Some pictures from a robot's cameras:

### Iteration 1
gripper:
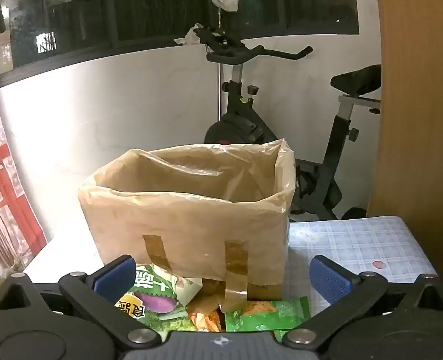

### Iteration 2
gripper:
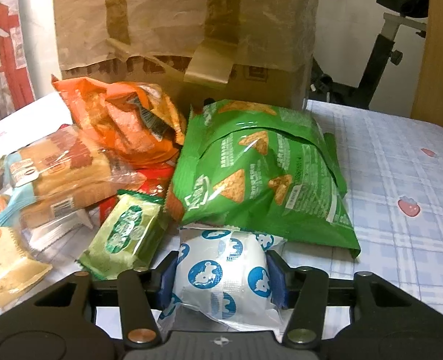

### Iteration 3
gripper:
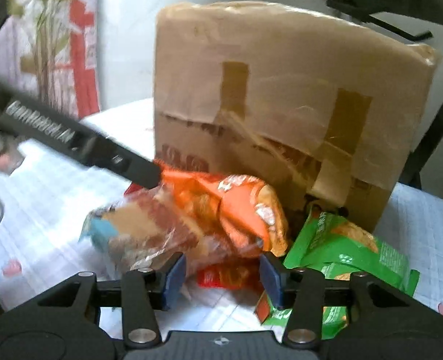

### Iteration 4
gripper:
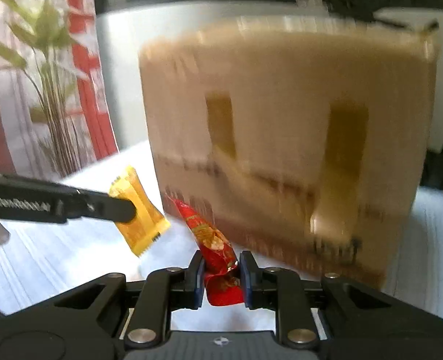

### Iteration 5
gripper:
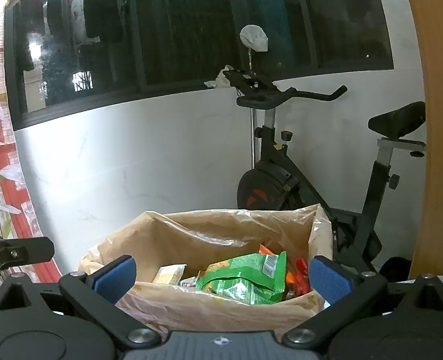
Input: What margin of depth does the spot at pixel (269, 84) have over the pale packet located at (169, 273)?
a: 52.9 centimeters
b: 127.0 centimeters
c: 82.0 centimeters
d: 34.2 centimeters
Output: c: 82.0 centimeters
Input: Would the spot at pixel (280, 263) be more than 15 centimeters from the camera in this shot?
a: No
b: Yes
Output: b: Yes
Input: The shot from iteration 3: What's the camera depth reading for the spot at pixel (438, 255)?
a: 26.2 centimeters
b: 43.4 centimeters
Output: a: 26.2 centimeters
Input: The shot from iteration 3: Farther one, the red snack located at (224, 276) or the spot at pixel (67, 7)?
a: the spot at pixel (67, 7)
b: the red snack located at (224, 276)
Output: a: the spot at pixel (67, 7)
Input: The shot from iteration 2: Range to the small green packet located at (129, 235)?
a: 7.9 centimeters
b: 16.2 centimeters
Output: b: 16.2 centimeters
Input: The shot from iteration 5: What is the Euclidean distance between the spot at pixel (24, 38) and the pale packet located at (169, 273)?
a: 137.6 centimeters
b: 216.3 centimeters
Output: a: 137.6 centimeters
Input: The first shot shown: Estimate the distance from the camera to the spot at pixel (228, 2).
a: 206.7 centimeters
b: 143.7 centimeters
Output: b: 143.7 centimeters
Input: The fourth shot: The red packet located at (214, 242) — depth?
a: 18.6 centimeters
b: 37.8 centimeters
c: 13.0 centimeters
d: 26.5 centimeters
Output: c: 13.0 centimeters
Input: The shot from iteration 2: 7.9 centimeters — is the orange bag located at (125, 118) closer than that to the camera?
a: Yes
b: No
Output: b: No
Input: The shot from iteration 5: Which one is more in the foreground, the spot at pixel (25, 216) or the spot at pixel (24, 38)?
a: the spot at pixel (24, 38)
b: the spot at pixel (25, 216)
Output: b: the spot at pixel (25, 216)
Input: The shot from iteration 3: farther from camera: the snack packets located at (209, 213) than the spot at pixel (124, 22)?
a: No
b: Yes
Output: a: No
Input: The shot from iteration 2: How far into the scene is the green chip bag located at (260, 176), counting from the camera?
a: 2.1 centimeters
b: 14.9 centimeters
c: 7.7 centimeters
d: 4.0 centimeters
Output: b: 14.9 centimeters
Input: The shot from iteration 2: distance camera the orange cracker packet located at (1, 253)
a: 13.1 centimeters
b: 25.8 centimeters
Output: a: 13.1 centimeters
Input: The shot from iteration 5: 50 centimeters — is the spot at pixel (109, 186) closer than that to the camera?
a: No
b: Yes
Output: a: No
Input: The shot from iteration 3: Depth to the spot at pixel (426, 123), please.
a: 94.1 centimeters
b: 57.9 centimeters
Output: a: 94.1 centimeters
